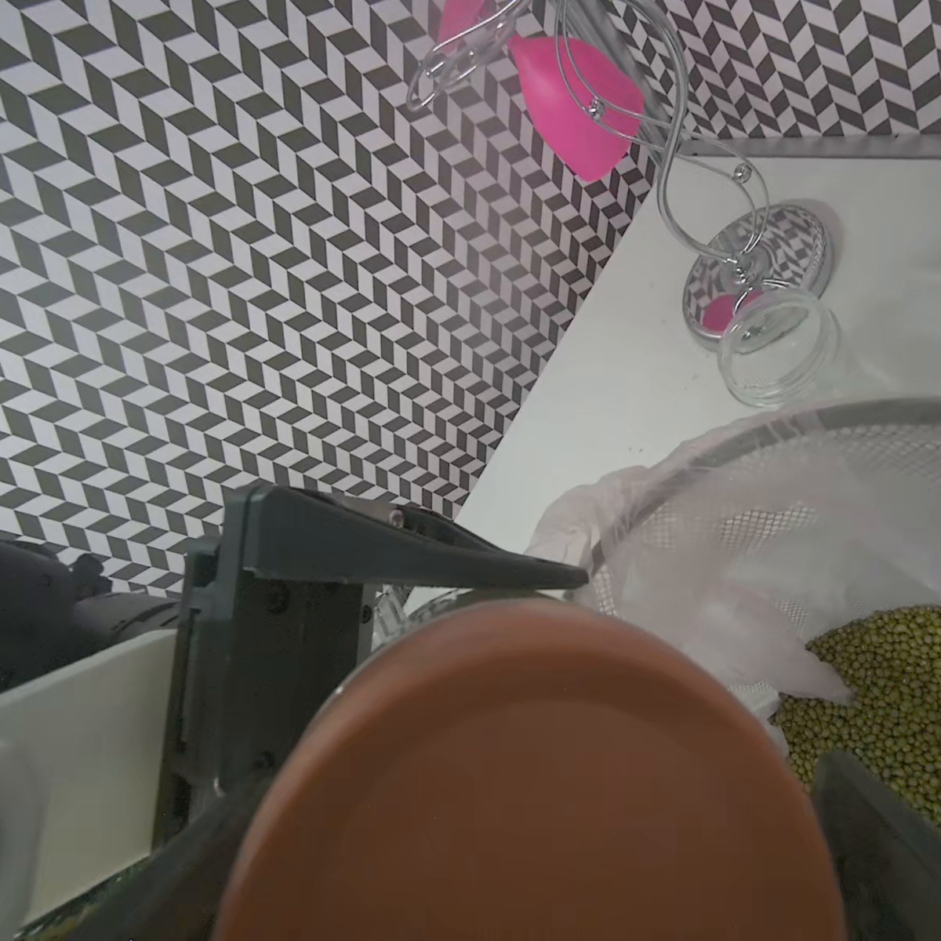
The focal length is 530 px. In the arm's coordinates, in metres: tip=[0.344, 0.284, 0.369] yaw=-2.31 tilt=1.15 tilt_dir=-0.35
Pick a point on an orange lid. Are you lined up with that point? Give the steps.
Orange lid: pixel (410, 828)
Going straight down, the gripper lands at: (889, 820)
Error right in the picture ≈ 0.009 m, ignoring height (the point only appears left of the landing spot because of the viewpoint)
Error up in the picture ≈ -0.005 m
Picture right, in the arm's axes = (cos(yaw), sin(yaw)) = (cos(-2.31), sin(-2.31)) = (-0.674, -0.739)
Picture up, in the arm's axes = (-sin(yaw), cos(yaw)) = (0.739, -0.674)
Move = error right × picture right + error up × picture up = 0.009 × (-0.674, -0.739) + (-0.005) × (0.739, -0.674) = (-0.010, -0.003) m
New position = tip + move = (0.344, 0.284) + (-0.010, -0.003) = (0.334, 0.281) m
Length of the move = √((-0.010)² + (-0.003)²) = 0.010 m
Lined up (within 0.02 m)? 0.010 < 0.02, so yes
